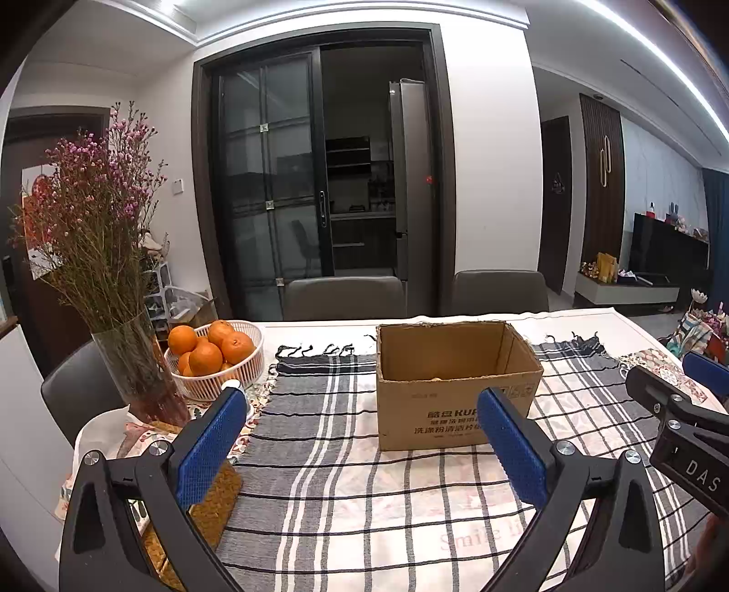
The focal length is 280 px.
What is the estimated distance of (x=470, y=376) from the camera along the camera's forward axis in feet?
1.614

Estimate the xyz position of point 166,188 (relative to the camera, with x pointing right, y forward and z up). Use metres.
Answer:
(-1.288, 1.396, 0.800)

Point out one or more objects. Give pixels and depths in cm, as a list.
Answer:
- woven mat (214, 506): 25.3 cm
- open brown cardboard box (456, 387): 32.7 cm

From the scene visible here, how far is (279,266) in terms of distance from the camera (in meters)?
1.735

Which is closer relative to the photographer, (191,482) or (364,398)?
(191,482)

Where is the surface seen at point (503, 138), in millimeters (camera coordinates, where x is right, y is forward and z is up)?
(813, 1229, 980)

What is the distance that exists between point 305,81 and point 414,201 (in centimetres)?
103.3

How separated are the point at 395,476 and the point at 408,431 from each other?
7.2 cm

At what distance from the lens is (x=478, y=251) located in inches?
59.97

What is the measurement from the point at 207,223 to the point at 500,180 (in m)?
1.797

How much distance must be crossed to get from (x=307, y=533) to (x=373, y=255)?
3387 millimetres

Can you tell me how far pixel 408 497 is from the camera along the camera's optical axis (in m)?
0.315

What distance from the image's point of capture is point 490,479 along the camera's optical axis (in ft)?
1.049

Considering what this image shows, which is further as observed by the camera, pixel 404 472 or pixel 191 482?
pixel 404 472

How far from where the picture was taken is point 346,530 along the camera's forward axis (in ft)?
0.897

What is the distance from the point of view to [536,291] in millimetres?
827

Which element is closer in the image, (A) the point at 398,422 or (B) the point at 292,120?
(A) the point at 398,422

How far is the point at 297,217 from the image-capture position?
1.599 meters
